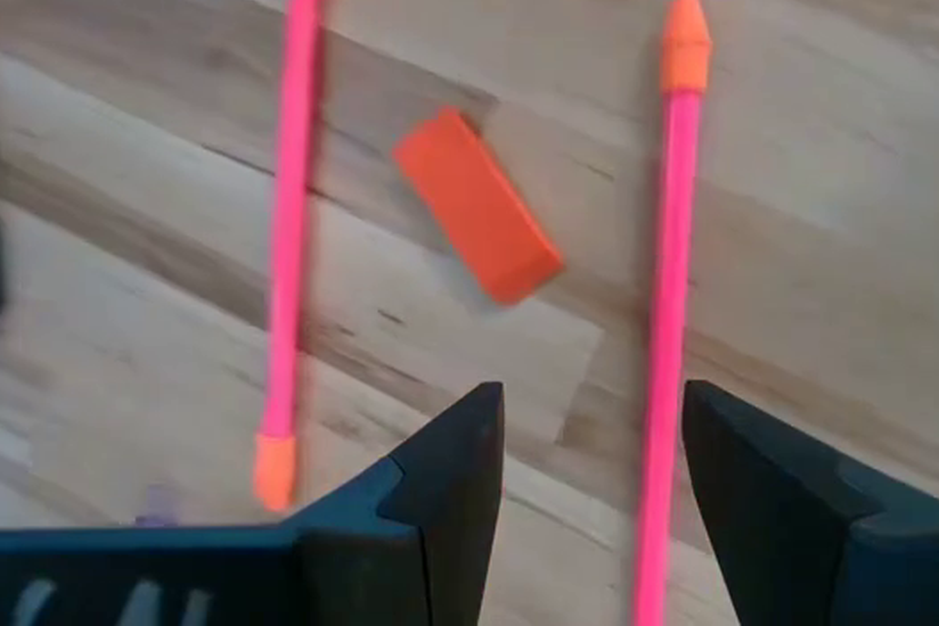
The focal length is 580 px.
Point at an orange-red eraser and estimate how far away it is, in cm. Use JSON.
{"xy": [449, 168], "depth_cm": 15.0}
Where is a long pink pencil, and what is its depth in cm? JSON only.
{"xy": [686, 29], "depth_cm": 13.2}
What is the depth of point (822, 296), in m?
0.138
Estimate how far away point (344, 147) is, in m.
0.159
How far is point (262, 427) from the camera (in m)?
0.172
